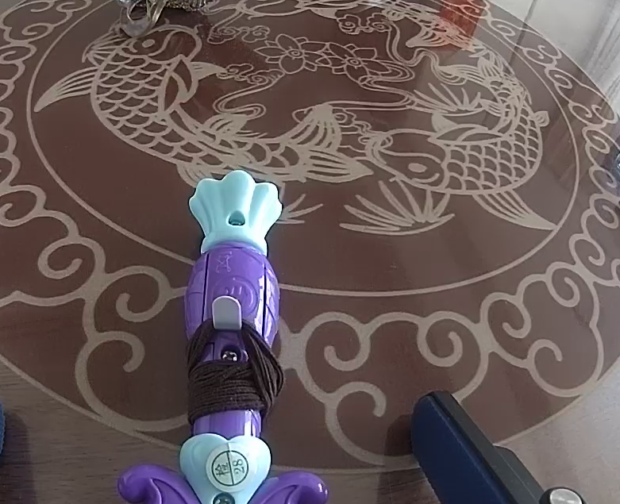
From the surface at (x=410, y=71) to the surface at (x=393, y=502) it is 186 millimeters.
From the surface at (x=490, y=136) to the surface at (x=213, y=474) it is 179 millimeters.
Depth comparison of the surface at (x=393, y=502) and the surface at (x=213, y=474): the farther is the surface at (x=393, y=502).
The camera sees the surface at (x=410, y=71) at a depth of 221 millimeters.
Measured in 3D, the distance from the surface at (x=503, y=117) to the surface at (x=155, y=101) is 157 millimeters.
Looking through the camera, the surface at (x=490, y=136) is about 203 millimeters away.
Judging by eye, the surface at (x=503, y=117) is 214 millimeters from the camera.
